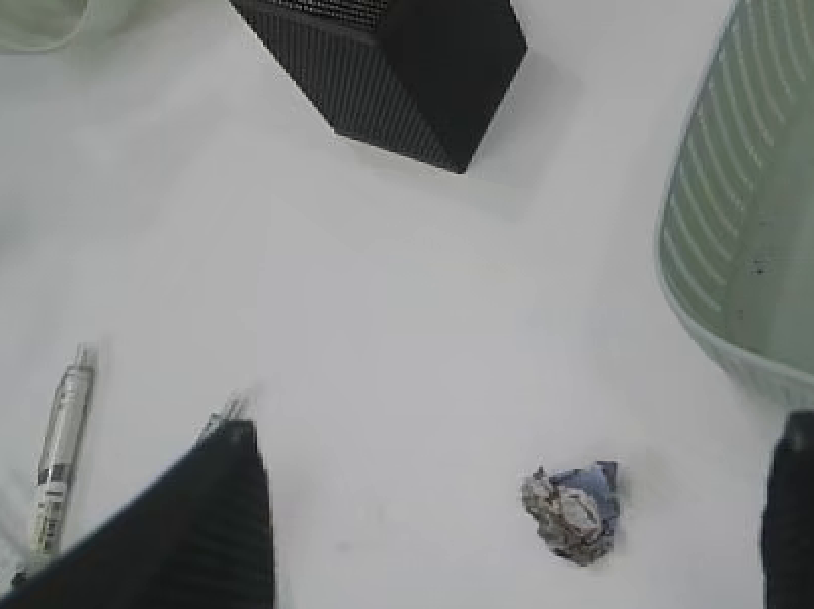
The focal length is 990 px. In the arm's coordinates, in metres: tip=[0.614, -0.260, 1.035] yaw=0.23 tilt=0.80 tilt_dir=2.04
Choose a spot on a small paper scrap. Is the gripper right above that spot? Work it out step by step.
Small paper scrap: at (572, 506)
Where the gripper would land: (672, 543)
Gap right in the image ≈ -0.033 m
Gap up in the image ≈ 0.013 m
Image right, in the arm's axes = (cos(yaw), sin(yaw)) = (cos(0.23), sin(0.23)) = (0.974, 0.228)
Image up, in the arm's axes = (-sin(yaw), cos(yaw)) = (-0.228, 0.974)
Move = gap right × image right + gap up × image up = -0.033 × (0.974, 0.228) + 0.013 × (-0.228, 0.974) = (-0.035, 0.005) m
New position = tip + move = (0.614, -0.260) + (-0.035, 0.005) = (0.579, -0.255) m
Distance to move = √((-0.035)² + 0.005²) = 0.035 m
Lined up (within 0.02 m)? 0.035 ≥ 0.02, so no
